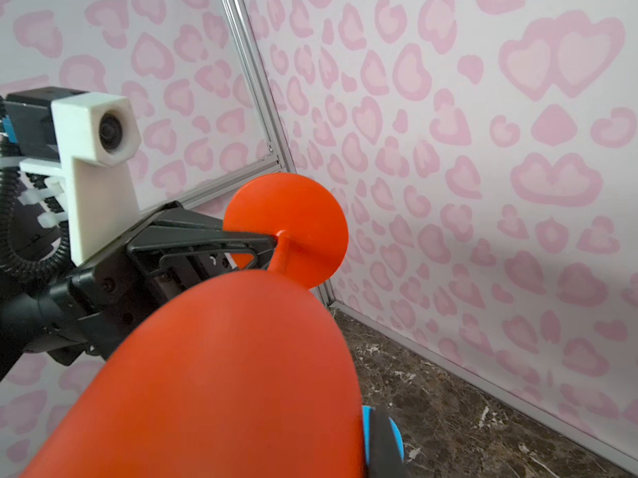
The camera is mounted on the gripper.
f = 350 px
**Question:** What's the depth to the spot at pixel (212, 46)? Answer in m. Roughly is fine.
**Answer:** 0.74 m

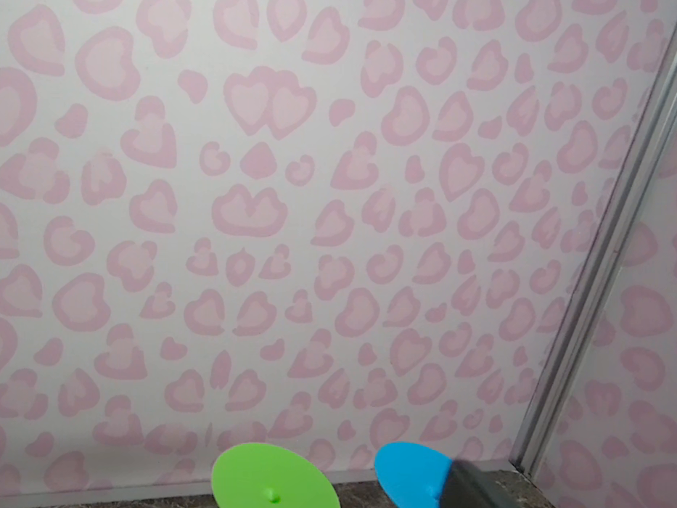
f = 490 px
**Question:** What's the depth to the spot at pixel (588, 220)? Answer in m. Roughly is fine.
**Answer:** 0.91 m

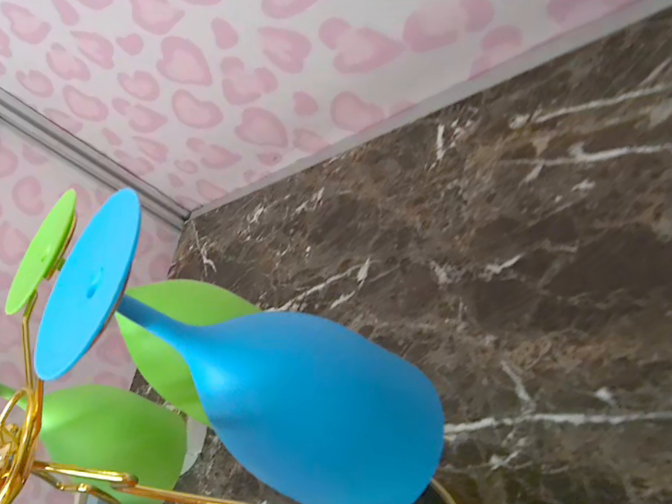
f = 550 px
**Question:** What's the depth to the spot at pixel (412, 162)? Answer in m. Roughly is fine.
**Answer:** 0.60 m

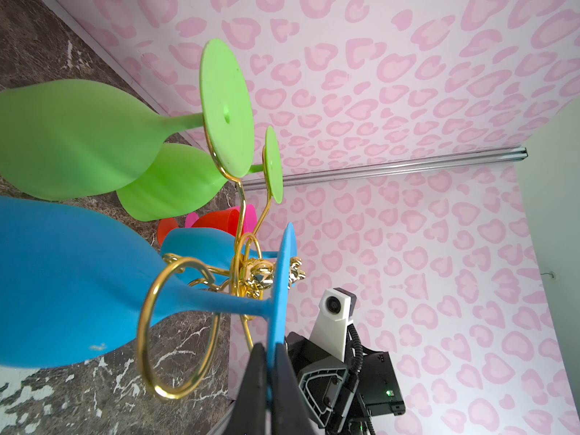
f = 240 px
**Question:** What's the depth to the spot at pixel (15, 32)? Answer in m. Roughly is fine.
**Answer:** 0.27 m

